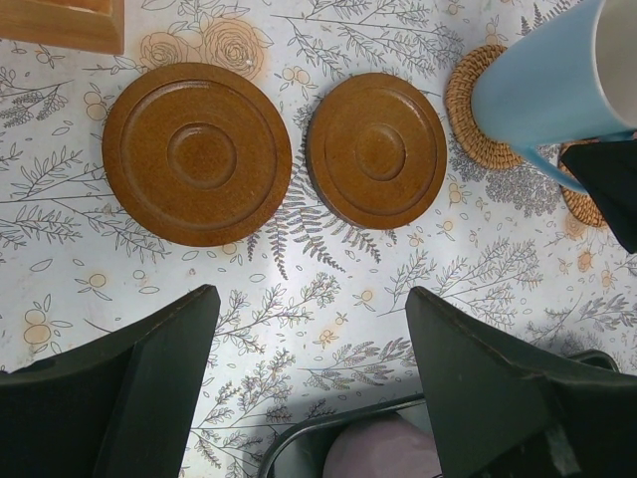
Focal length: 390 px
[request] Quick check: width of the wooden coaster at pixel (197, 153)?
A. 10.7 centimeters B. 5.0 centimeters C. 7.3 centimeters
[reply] A. 10.7 centimeters
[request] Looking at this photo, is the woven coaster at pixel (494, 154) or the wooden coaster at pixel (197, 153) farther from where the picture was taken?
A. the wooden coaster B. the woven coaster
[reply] B. the woven coaster
